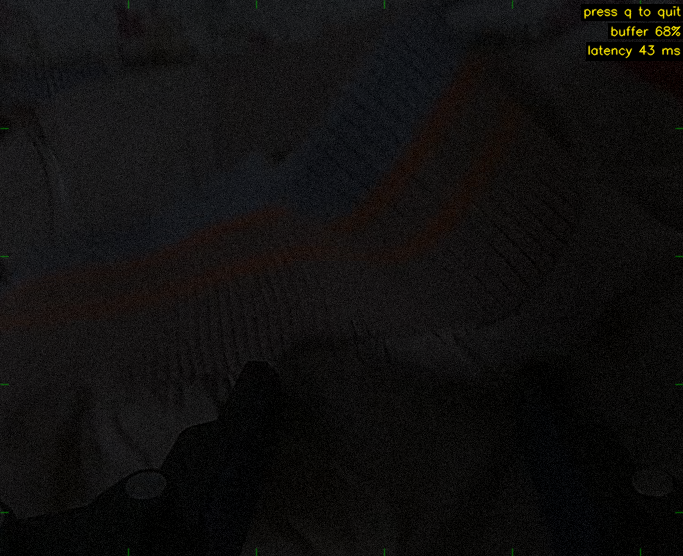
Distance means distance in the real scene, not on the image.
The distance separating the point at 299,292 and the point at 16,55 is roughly 18.0 cm.
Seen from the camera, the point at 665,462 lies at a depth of 8.8 cm.
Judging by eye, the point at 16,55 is 20.4 cm from the camera.
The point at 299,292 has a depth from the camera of 13.0 cm.
